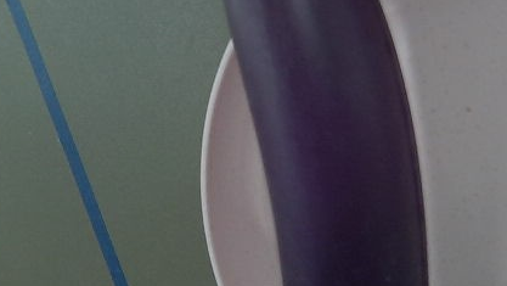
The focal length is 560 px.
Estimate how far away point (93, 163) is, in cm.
28.7
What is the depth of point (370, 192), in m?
0.12
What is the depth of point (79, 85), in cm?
28.2
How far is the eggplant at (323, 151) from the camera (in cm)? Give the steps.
Physical size ~ 3.5 cm
Edge pixels: (263, 161), (414, 136)
Size in the image = sqrt((414 - 263)**2 + (161 - 136)**2) = 153 px
Distance = focal length * physical size / size in the image = 560 * 3.5 / 153 = 12.8 cm
